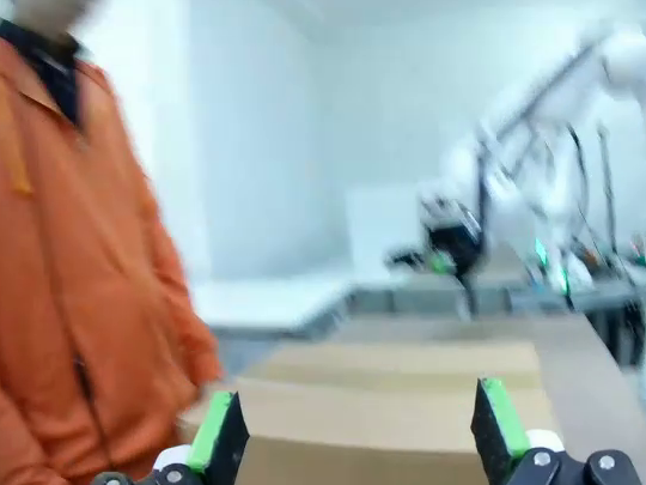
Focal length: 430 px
1. Compute the depth of the spot at (613, 90) in camera coordinates.
~64.0 cm
2. Which one is more in the foreground, the spot at (617, 14) or the box @ (384, 437)?
the box @ (384, 437)
3. What's nearer the camera in this picture, the spot at (255, 399) or the spot at (375, 22)?
the spot at (255, 399)
4. Tell which is farther away: the spot at (77, 432) or the spot at (256, 311).
the spot at (256, 311)
5. Please tell me the depth of the spot at (230, 182) as seen from the camera.
~217.1 cm
